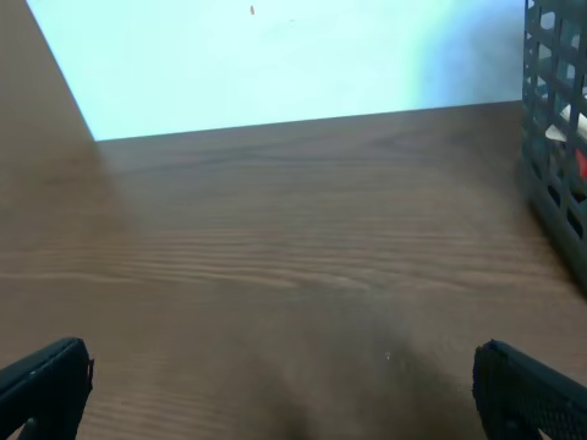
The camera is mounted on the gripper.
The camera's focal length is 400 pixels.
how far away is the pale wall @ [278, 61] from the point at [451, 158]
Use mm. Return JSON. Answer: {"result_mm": 288}
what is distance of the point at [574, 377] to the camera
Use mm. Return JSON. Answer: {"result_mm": 244}
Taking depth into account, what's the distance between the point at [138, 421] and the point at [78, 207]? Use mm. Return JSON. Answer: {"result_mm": 361}
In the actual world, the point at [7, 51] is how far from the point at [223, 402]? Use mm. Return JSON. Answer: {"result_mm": 595}
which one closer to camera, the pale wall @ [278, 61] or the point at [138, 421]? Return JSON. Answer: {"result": "point at [138, 421]"}
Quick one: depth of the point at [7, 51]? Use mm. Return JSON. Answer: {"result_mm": 558}
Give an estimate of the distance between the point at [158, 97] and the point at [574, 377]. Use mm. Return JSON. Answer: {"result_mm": 645}
